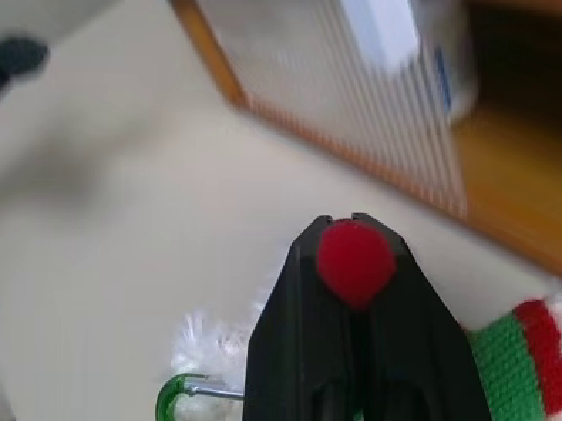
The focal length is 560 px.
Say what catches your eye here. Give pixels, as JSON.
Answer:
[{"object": "white bottle", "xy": [450, 54]}]

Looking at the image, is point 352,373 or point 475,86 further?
point 475,86

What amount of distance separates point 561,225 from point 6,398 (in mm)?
381

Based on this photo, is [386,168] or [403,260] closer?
[403,260]

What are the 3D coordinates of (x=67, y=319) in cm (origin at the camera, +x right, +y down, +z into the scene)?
(-16.1, 8.2, 42.8)

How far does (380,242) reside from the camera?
0.09 metres

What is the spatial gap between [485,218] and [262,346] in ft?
0.88

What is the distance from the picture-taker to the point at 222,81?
0.47 m

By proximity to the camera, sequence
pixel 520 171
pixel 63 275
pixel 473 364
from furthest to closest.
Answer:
pixel 63 275 → pixel 520 171 → pixel 473 364

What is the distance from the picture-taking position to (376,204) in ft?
1.23

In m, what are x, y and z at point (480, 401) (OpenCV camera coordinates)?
(0.024, 0.023, 0.068)

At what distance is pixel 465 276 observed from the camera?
1.000 ft

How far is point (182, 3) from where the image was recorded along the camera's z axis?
0.42 meters

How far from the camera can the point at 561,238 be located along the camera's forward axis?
288 mm

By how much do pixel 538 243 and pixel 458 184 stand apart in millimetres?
53

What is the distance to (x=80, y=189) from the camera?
21.13 inches

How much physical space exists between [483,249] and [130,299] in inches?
9.87

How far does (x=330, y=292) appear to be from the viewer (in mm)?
81
